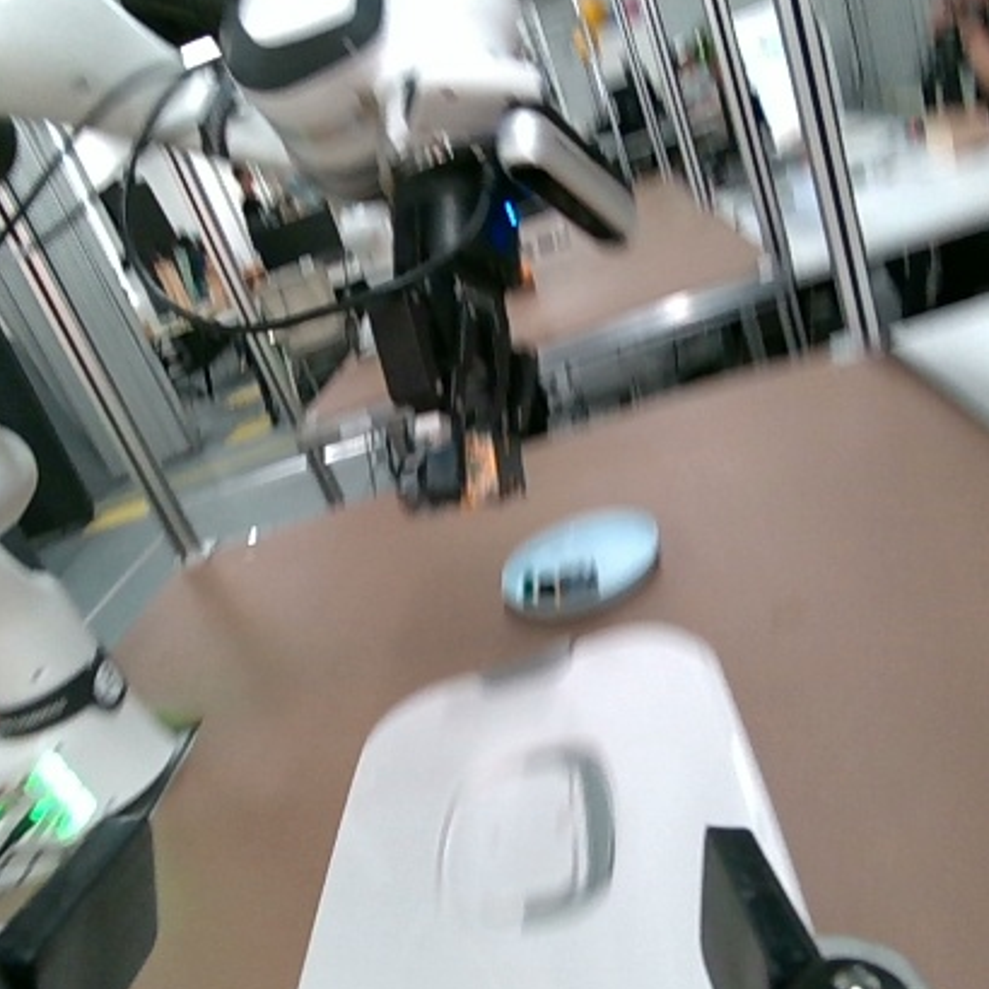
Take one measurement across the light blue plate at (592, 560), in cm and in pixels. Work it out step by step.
True size ≈ 17.9 cm
Edges: (505, 597), (657, 536)
Size in the image = √((657 - 505)² + (597 - 536)²) = 164 px
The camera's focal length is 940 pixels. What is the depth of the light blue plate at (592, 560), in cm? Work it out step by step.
Distance = focal length · true size / size in the image = 940 · 17.9 / 164 = 102.6 cm
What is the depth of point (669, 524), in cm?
107.5
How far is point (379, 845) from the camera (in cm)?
52.3
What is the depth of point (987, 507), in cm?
87.4
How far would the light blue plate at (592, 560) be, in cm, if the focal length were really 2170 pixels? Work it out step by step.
Distance = focal length · true size / size in the image = 2170 · 17.9 / 164 = 236.8 cm
